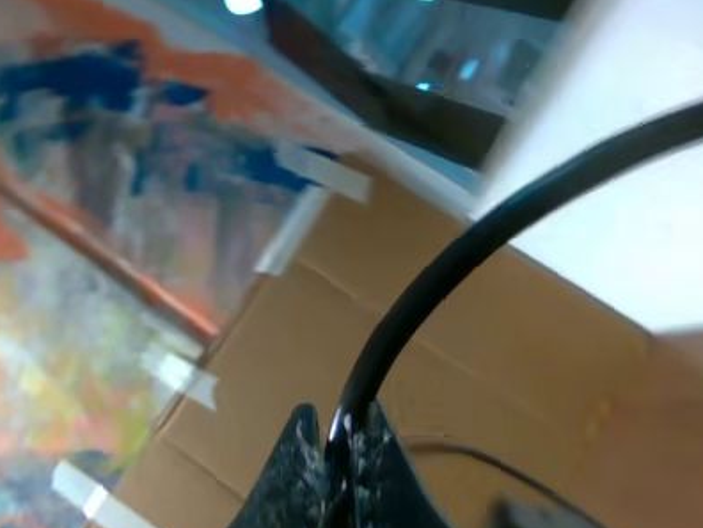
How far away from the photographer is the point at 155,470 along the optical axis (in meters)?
0.976

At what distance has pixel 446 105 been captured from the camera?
0.820m

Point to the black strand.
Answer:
(563, 175)

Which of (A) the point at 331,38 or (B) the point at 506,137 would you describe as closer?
(B) the point at 506,137

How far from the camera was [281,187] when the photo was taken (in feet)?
3.435

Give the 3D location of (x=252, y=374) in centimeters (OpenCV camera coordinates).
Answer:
(-17.1, 18.9, 99.6)

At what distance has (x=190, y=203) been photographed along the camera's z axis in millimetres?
1047

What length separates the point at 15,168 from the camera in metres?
1.060

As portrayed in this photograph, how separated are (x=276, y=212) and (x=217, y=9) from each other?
0.410m

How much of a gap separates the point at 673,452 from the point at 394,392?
0.411 m

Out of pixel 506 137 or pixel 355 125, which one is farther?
pixel 355 125

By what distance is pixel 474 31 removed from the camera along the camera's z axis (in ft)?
2.052

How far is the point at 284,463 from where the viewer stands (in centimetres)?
7.2

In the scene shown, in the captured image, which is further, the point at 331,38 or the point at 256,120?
the point at 256,120

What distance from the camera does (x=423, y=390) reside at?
975 mm

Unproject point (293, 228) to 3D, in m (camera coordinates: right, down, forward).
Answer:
(-0.105, -0.065, 1.035)

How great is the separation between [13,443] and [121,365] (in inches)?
9.11

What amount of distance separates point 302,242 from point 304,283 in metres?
0.074
